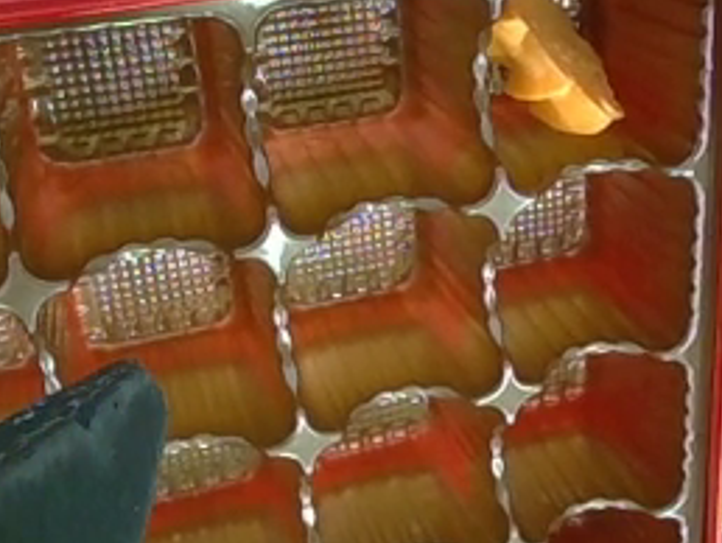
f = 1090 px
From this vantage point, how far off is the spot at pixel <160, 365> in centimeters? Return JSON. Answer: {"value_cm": 24.0}
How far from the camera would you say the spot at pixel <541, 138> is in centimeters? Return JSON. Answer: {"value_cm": 21.5}
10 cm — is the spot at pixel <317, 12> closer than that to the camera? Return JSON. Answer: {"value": false}
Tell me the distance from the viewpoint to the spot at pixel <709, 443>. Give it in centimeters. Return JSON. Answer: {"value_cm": 23.8}
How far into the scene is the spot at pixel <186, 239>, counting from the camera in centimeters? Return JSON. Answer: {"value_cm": 19.9}
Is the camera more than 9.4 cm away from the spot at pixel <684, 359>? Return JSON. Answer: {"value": true}
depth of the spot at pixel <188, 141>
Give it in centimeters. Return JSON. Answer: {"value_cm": 23.0}
